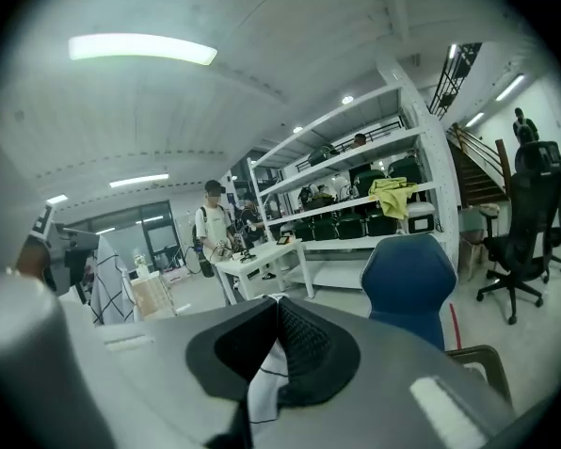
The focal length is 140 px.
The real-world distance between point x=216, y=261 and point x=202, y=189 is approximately 4.0m.
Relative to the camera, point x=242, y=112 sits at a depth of 1.9m.
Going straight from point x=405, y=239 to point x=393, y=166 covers 0.8m.
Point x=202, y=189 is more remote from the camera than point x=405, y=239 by 4.0m.
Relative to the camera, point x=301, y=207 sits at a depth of 2.1m.
